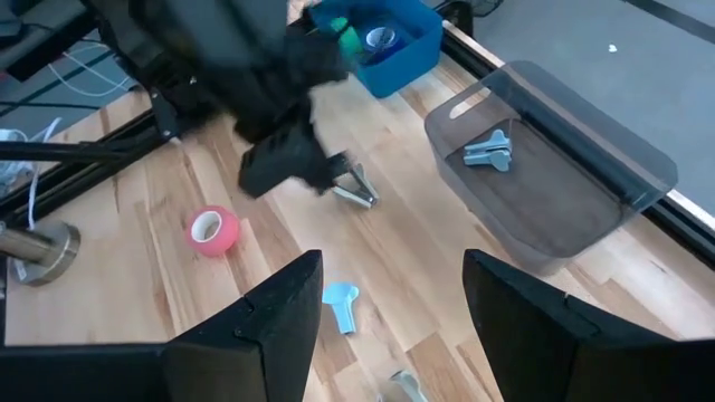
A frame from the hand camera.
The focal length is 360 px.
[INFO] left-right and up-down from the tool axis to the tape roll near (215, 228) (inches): left by 8.2, down by 5.6
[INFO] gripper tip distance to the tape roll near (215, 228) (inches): 16.6
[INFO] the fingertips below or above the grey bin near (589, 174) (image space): below
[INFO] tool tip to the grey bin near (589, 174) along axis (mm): 283
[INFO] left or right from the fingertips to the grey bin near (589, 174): right
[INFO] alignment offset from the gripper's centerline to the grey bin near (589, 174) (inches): right by 9.2, down by 2.1
